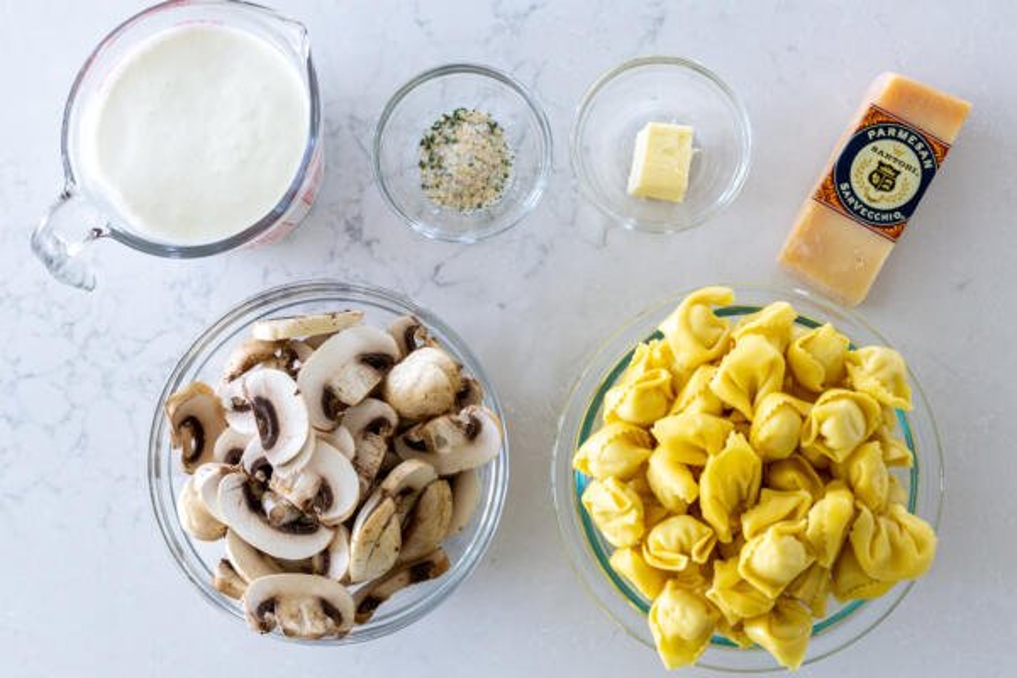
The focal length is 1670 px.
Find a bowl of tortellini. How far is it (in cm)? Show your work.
Location: (748, 480)
Opposite edges: (561, 422), (934, 538)
Apparent size = sqrt((934 - 561)^2 + (538 - 422)^2) = 391 px
Actual size: about 17.0 cm
Depth = focal length * actual size / apparent size = 1670 * 17.0 / 391 = 72.6 cm
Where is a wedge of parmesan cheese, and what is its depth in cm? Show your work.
Location: (872, 187)
Opposite edges: (814, 287), (929, 87)
Apparent size = sqrt((929 - 814)^2 + (287 - 87)^2) = 231 px
Actual size: about 11.5 cm
Depth = focal length * actual size / apparent size = 1670 * 11.5 / 231 = 83.1 cm
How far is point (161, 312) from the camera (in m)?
0.862
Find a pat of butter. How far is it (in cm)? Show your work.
Location: (661, 161)
Opposite edges: (655, 199), (668, 122)
Apparent size = sqrt((668 - 655)^2 + (199 - 122)^2) = 78 px
Actual size: about 3.9 cm
Depth = focal length * actual size / apparent size = 1670 * 3.9 / 78 = 83.5 cm
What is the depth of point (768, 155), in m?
0.858
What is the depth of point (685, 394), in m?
0.738
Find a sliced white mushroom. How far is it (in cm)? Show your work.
Location: (260, 526)
Opposite edges: (219, 494), (317, 551)
Apparent size = sqrt((317 - 219)^2 + (551 - 494)^2) = 113 px
Actual size: about 5.2 cm
Depth = focal length * actual size / apparent size = 1670 * 5.2 / 113 = 76.8 cm
